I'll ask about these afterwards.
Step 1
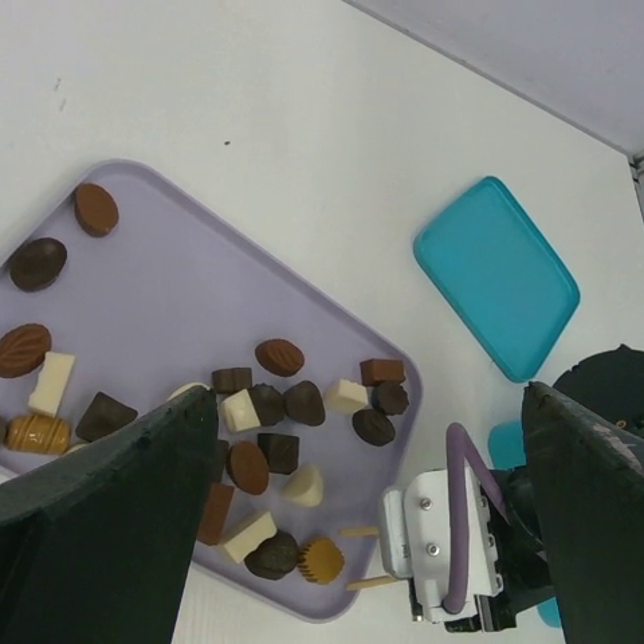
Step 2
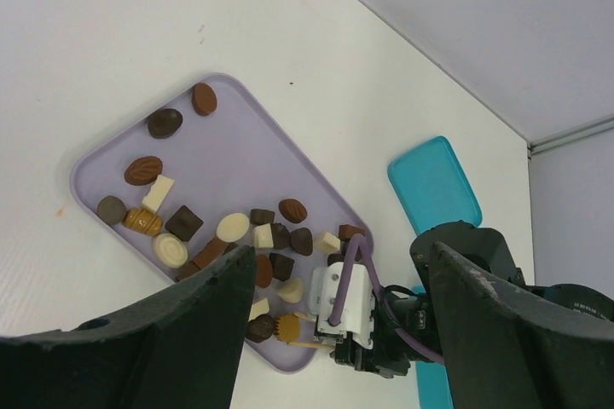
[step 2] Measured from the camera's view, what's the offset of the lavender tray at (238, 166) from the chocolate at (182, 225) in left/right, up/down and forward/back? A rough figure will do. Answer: right by 3 cm / up by 6 cm / forward by 7 cm
